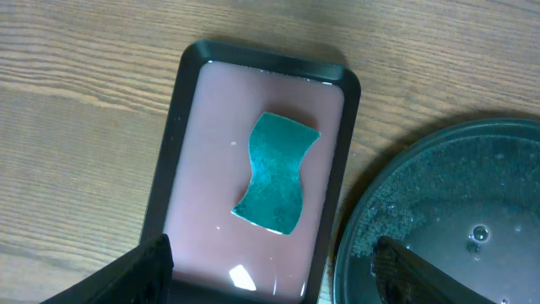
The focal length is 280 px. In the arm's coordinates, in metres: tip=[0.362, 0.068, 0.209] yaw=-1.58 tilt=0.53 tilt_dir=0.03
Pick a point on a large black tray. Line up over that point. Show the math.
Large black tray: pixel (336, 169)
Where the gripper would land: (274, 198)
Error right in the image ≈ 0.069 m
Error up in the image ≈ 0.031 m
Image right, in the arm's axes = (cos(yaw), sin(yaw)) = (cos(-1.58), sin(-1.58)) = (-0.009, -1.000)
Image up, in the arm's axes = (-sin(yaw), cos(yaw)) = (1.000, -0.009)
Move = error right × image right + error up × image up = 0.069 × (-0.009, -1.000) + 0.031 × (1.000, -0.009) = (0.030, -0.069) m
Goal = tip + move = (0.362, 0.068) + (0.030, -0.069) = (0.392, -0.001) m
Distance to move = √(0.030² + (-0.069)²) = 0.075 m
Lined up before moving (within 0.02 m)? 0.075 ≥ 0.02, so no
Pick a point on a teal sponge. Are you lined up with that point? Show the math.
Teal sponge: pixel (278, 172)
Where the gripper would land: (274, 198)
Error right in the image ≈ 0.004 m
Error up in the image ≈ 0.026 m
Image right, in the arm's axes = (cos(yaw), sin(yaw)) = (cos(-1.58), sin(-1.58)) = (-0.009, -1.000)
Image up, in the arm's axes = (-sin(yaw), cos(yaw)) = (1.000, -0.009)
Move = error right × image right + error up × image up = 0.004 × (-0.009, -1.000) + 0.026 × (1.000, -0.009) = (0.026, -0.004) m
Goal = tip + move = (0.362, 0.068) + (0.026, -0.004) = (0.388, 0.064) m
Distance to move = √(0.026² + (-0.004)²) = 0.026 m
Lined up (within 0.02 m)? 0.026 ≥ 0.02, so no
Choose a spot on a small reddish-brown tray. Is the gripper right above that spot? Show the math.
Small reddish-brown tray: pixel (173, 170)
Where the gripper would land: (274, 198)
Error right in the image ≈ -0.113 m
Error up in the image ≈ 0.027 m
Image right, in the arm's axes = (cos(yaw), sin(yaw)) = (cos(-1.58), sin(-1.58)) = (-0.009, -1.000)
Image up, in the arm's axes = (-sin(yaw), cos(yaw)) = (1.000, -0.009)
Move = error right × image right + error up × image up = -0.113 × (-0.009, -1.000) + 0.027 × (1.000, -0.009) = (0.028, 0.113) m
Goal = tip + move = (0.362, 0.068) + (0.028, 0.113) = (0.390, 0.181) m
Distance to move = √(0.028² + 0.113²) = 0.116 m
Lined up (within 0.02 m)? 0.116 ≥ 0.02, so no
